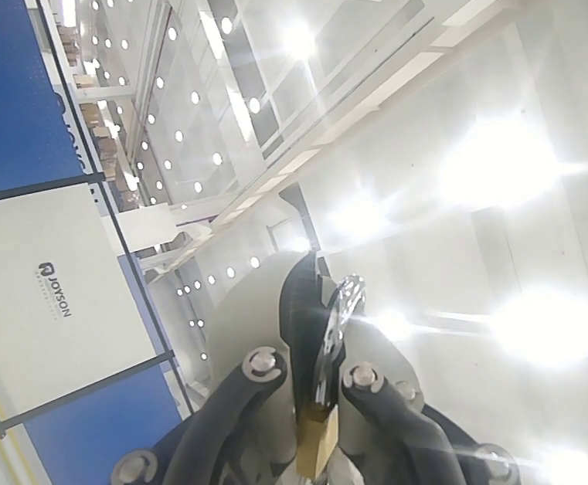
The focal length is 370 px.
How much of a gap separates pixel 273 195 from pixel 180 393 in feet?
16.801

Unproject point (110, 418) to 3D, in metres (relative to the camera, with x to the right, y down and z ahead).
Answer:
(-1.303, 1.238, 2.561)

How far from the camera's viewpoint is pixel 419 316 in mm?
5157

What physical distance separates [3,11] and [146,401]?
109.49 inches

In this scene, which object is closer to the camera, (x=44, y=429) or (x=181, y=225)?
(x=44, y=429)

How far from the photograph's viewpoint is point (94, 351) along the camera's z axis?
8.434 ft

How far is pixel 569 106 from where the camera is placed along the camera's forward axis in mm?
3366

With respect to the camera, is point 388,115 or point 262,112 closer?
point 388,115

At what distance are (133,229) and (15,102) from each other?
5182mm

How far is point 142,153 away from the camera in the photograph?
340.06 inches

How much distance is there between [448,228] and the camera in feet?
14.986

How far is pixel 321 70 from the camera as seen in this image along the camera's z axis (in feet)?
17.885

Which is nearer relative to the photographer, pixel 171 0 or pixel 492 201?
pixel 492 201

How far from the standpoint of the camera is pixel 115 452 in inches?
100.15

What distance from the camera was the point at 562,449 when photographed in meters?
3.866

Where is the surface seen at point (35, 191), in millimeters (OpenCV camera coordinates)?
(-1678, -324, 2534)

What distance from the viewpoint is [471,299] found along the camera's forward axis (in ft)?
14.679

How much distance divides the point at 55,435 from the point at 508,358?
4665mm

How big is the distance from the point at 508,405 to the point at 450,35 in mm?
4470

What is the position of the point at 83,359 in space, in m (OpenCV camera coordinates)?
(-1.447, 0.799, 2.540)

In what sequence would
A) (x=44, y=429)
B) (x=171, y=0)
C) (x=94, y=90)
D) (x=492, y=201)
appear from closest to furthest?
1. (x=44, y=429)
2. (x=492, y=201)
3. (x=171, y=0)
4. (x=94, y=90)

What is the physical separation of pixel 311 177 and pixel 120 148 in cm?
464.9

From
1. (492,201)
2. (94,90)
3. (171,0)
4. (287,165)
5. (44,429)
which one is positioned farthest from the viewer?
(94,90)
